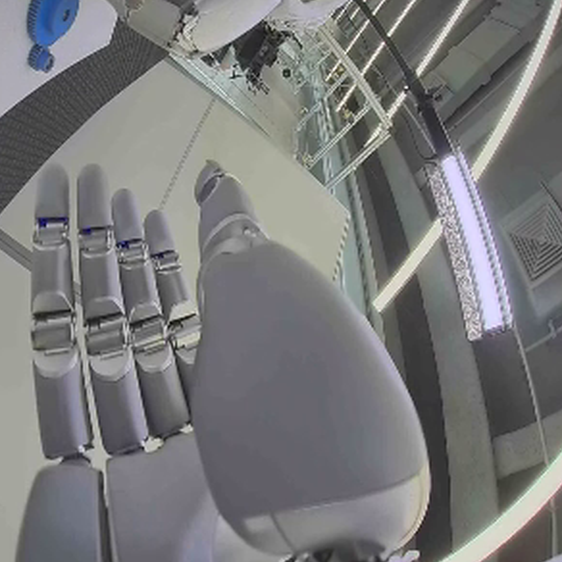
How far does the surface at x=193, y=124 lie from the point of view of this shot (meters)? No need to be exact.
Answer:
I'd say 1.1 meters.
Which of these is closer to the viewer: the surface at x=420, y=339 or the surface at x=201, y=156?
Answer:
That would be the surface at x=201, y=156.
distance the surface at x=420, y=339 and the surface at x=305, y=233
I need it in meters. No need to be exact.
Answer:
Around 1.7 meters.
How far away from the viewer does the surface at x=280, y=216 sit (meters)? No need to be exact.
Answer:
About 1.3 meters.
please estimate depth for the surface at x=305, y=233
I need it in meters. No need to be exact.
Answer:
1.4 meters.
